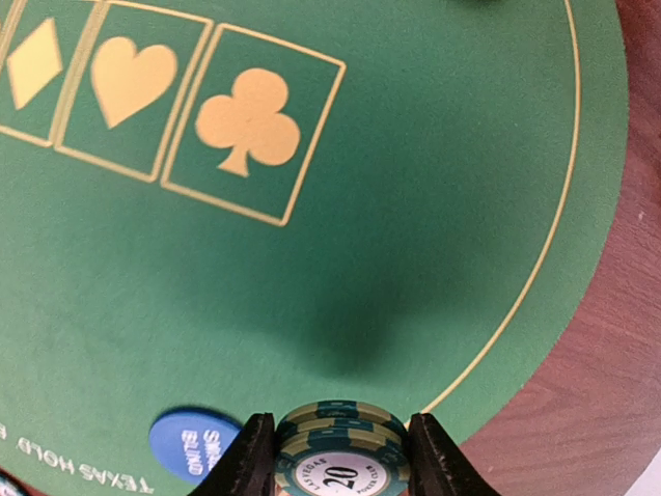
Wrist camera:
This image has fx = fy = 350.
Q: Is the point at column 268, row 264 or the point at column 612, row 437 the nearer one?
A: The point at column 268, row 264, I think.
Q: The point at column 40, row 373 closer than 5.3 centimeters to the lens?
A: no
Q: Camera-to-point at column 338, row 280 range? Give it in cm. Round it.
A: Roughly 12 centimeters.
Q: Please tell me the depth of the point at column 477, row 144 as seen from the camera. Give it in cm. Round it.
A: Around 11 centimeters.
